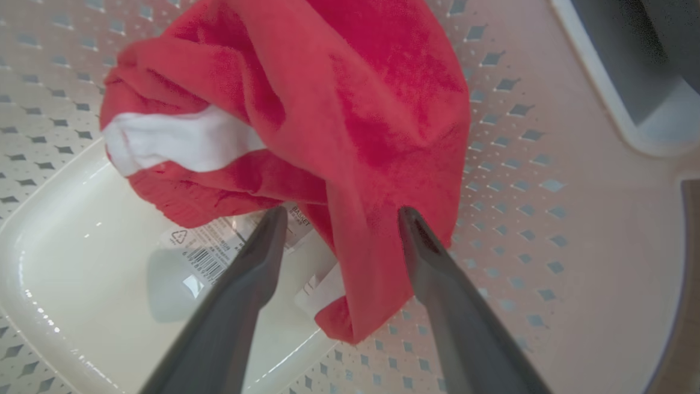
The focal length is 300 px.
1. If you measured from the camera, how much farther would the spot at pixel (x=139, y=251) be than the spot at pixel (x=531, y=5) in centimetres? Tell me briefly.
About 8.6 centimetres further away.
2. If you measured from the camera, how much farther would the spot at pixel (x=88, y=106) be than the spot at pixel (x=467, y=21) in centimetres? Tell me briefly.
About 3.4 centimetres further away.
3. What's the distance from my viewpoint to the spot at pixel (x=412, y=343) in centimetres? Tell me briefly.
15.4 centimetres or so.
4. How far away from the viewer does the spot at pixel (x=71, y=159) sit in centimetres? Answer in a sentence.
The spot at pixel (x=71, y=159) sits about 16.3 centimetres away.
5. What's the 3D distance the spot at pixel (x=412, y=343) to the spot at pixel (x=88, y=106) in centimetres? Tell me briefly.
Somewhere around 21.0 centimetres.
6. For this image, determine the depth of the spot at pixel (x=70, y=283). Give it in centimetres. Answer in a sentence.
The camera is 17.0 centimetres from the spot at pixel (x=70, y=283).
7. Roughly how far is the spot at pixel (x=70, y=283) from the spot at pixel (x=467, y=21) in the actual scene in centimetres? Tell me briefly.
25.3 centimetres
